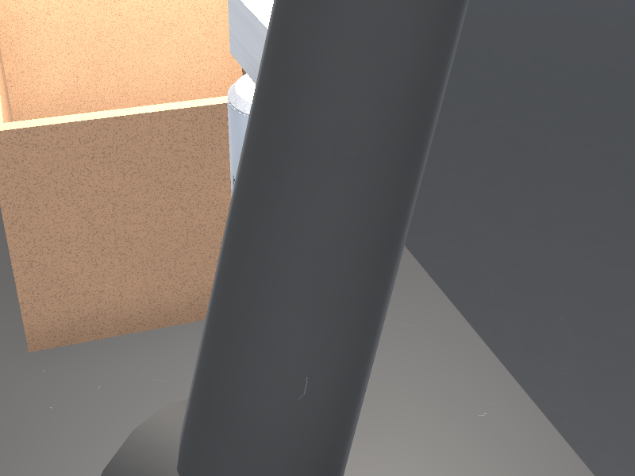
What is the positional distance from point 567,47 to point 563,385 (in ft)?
6.845

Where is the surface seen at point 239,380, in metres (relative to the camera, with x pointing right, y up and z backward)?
(-0.024, -0.043, -0.288)

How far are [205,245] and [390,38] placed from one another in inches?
16.51

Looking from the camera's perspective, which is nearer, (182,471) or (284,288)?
(284,288)

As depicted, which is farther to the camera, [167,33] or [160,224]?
[167,33]

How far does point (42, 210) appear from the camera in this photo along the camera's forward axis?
24.01 inches

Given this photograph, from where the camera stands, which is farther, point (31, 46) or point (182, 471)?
point (31, 46)

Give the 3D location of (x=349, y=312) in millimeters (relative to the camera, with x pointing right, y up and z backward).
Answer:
(10, -22, -283)

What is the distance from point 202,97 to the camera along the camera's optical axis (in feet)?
3.309

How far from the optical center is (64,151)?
0.594 meters

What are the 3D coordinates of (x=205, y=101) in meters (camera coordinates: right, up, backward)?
(-0.072, 0.088, -0.613)

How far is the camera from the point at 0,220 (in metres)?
0.811

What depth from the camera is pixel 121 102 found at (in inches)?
38.68

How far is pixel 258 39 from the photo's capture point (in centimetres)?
45.9

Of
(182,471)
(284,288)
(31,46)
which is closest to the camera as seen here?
(284,288)

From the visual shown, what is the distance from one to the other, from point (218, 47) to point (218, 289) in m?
0.727

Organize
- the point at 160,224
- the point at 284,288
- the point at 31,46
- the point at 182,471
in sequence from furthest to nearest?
the point at 31,46, the point at 160,224, the point at 182,471, the point at 284,288

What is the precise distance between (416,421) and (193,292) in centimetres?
18.6

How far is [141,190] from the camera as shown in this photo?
24.60 inches

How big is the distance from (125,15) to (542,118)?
8.113 ft

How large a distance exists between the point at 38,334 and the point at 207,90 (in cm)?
42.1

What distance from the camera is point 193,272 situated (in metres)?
0.671

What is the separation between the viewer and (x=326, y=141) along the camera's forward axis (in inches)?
10.50
